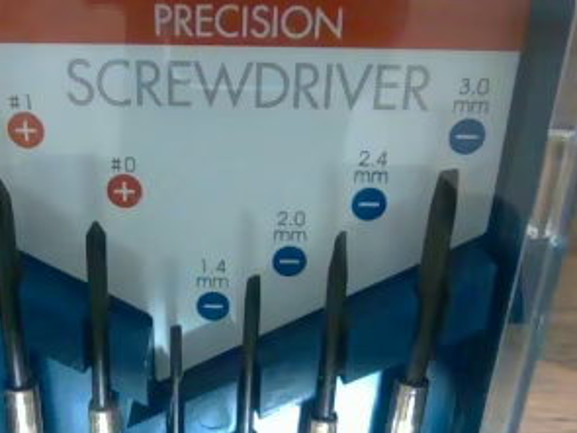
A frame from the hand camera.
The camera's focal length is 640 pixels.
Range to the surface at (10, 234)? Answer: About 70 millimetres.
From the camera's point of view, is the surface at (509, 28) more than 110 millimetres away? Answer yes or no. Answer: No.
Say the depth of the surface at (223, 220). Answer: About 74 millimetres.
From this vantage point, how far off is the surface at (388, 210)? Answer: About 76 millimetres.
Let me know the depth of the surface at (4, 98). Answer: About 66 millimetres.
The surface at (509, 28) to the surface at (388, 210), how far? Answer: About 23 millimetres.
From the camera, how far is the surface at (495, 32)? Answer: About 71 millimetres.
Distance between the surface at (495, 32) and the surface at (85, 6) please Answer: About 43 millimetres.
